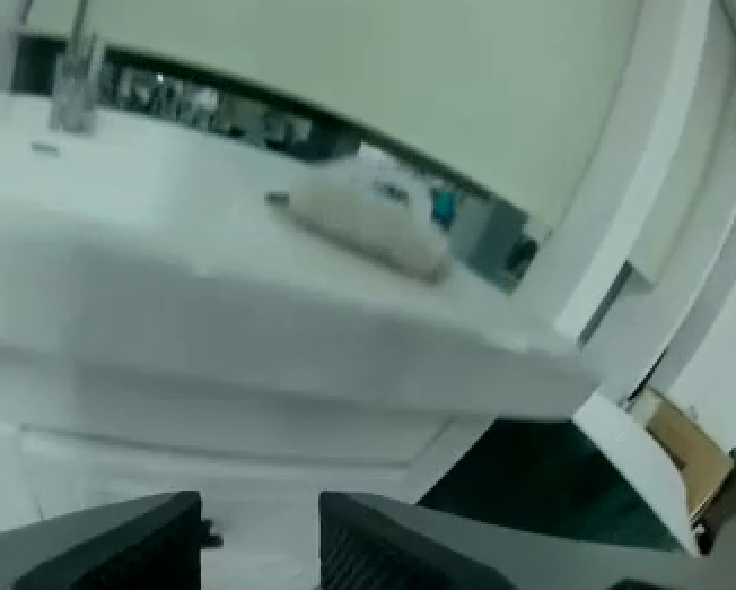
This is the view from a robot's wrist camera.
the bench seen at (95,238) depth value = 8 cm
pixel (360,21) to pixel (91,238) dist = 81 cm
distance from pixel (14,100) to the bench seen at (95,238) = 57 cm
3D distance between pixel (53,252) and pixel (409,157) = 96 cm
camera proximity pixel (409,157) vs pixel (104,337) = pixel (104,337)
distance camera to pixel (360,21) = 65 cm
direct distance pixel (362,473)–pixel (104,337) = 21 cm
